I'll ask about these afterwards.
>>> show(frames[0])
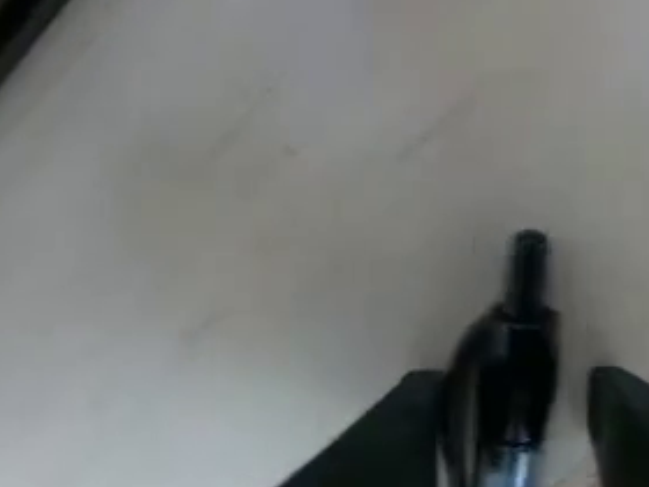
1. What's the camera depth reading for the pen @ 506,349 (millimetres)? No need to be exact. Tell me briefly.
84 mm or so.
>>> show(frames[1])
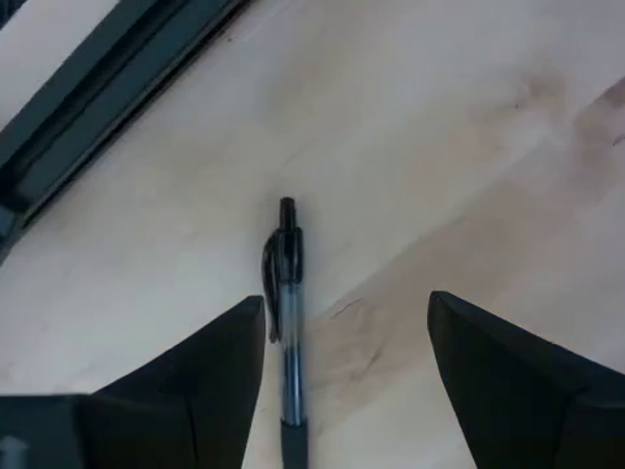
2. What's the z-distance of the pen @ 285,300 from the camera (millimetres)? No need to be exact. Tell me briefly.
153 mm.
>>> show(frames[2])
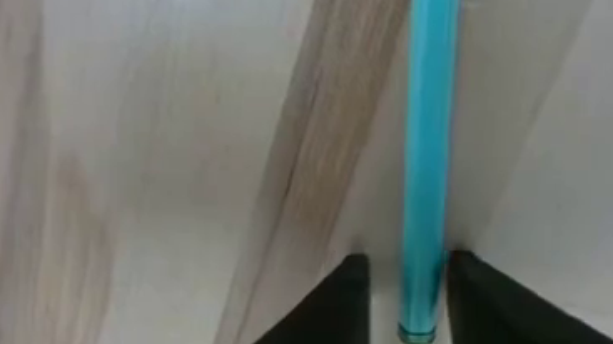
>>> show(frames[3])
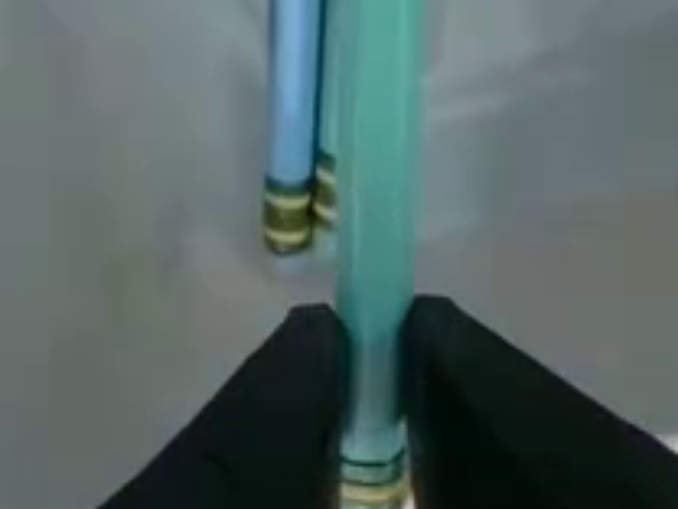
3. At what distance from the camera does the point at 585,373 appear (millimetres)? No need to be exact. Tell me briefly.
191 mm from the camera.
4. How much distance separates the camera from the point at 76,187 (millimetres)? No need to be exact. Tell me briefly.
About 179 mm from the camera.
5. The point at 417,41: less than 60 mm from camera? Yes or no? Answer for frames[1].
no
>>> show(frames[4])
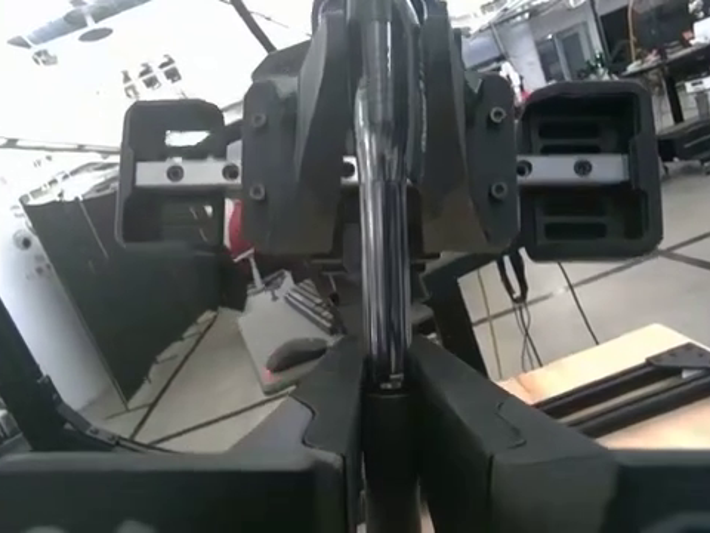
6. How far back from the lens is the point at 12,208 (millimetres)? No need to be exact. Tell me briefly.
3401 mm, roughly.
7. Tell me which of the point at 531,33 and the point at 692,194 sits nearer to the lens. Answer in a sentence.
Pretty sure it's the point at 692,194.
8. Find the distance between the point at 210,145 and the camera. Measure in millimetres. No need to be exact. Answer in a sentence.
That's 173 mm.
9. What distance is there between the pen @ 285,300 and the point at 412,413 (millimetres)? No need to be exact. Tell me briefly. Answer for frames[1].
Roughly 74 mm in a straight line.
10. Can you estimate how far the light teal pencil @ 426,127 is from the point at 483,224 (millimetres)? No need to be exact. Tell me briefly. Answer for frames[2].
Straight line: 22 mm.
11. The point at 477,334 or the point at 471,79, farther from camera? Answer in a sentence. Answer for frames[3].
It would be the point at 471,79.
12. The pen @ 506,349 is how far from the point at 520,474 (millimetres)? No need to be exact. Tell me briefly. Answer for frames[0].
Approximately 17 mm.
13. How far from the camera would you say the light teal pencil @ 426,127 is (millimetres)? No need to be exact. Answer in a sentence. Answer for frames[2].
I'd say 87 mm.
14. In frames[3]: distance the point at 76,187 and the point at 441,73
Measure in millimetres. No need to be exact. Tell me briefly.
Somewhere around 66 mm.
